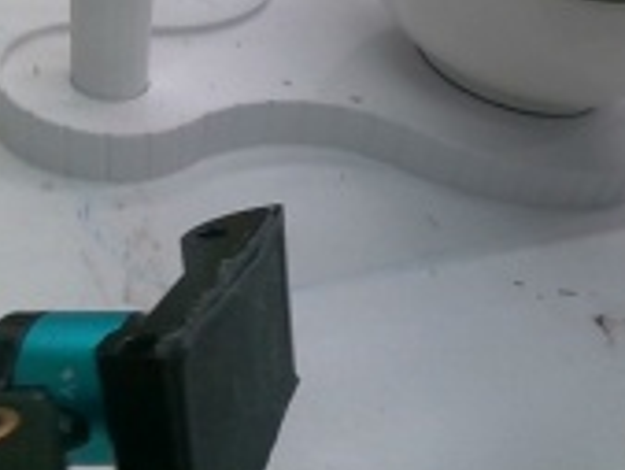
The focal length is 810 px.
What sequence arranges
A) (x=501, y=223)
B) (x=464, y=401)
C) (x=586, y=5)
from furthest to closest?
(x=501, y=223) > (x=586, y=5) > (x=464, y=401)

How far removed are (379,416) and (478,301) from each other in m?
0.051

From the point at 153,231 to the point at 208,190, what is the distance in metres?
0.023

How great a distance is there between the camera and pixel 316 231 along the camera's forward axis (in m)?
0.227

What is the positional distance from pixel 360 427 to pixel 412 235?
7.1 centimetres

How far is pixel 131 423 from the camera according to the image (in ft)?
0.253

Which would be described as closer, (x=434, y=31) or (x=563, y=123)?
(x=434, y=31)

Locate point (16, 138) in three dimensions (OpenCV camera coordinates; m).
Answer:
(-0.075, -0.025, 0.227)

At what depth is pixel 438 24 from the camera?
247 millimetres

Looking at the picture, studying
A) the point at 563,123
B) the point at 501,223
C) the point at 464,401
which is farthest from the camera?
the point at 563,123

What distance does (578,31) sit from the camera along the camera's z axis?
0.223 meters

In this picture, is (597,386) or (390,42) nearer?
(597,386)

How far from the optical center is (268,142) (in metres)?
0.251

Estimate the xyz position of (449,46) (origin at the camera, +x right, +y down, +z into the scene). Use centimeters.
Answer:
(4.4, -5.9, 25.1)

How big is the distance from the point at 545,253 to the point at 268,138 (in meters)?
0.091

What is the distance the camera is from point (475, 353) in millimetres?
203

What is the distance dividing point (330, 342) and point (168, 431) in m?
0.123

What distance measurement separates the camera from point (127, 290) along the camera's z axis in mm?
200

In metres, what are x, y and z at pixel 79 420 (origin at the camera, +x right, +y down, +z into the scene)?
(-0.022, 0.018, 0.083)

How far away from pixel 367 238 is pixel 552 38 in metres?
0.079

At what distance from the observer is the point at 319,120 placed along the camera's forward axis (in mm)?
252

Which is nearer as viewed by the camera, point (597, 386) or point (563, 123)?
point (597, 386)

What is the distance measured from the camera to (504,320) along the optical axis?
0.214m
